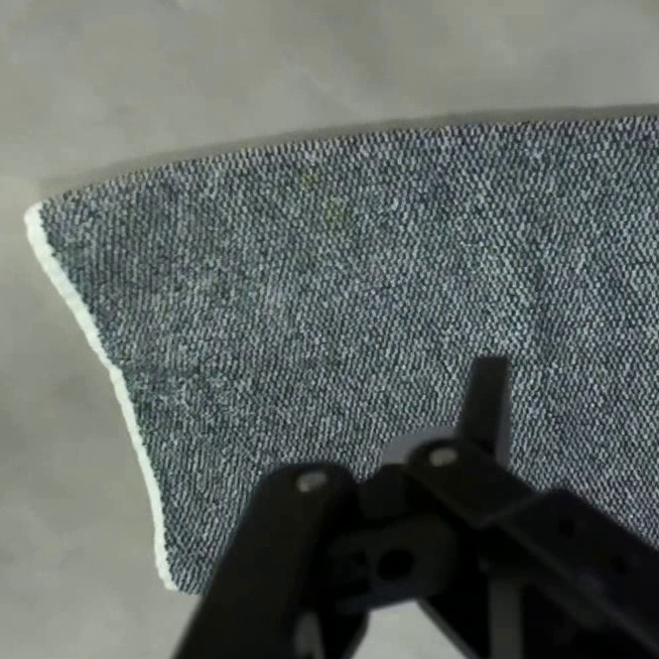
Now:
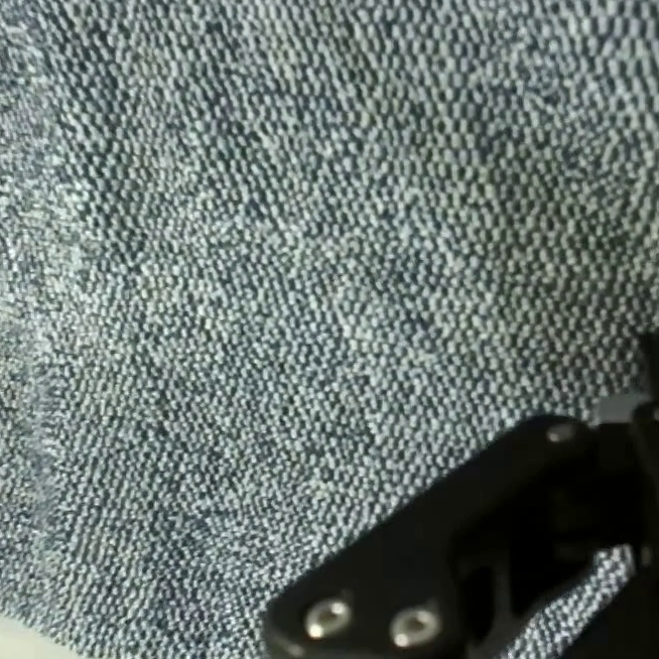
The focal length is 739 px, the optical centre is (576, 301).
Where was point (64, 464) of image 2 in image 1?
hidden
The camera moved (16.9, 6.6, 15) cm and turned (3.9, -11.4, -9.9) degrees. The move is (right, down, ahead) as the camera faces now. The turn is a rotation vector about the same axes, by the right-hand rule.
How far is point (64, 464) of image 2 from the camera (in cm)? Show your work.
In image 1: hidden, so can't triangulate
Depth ≈ 22.8 cm
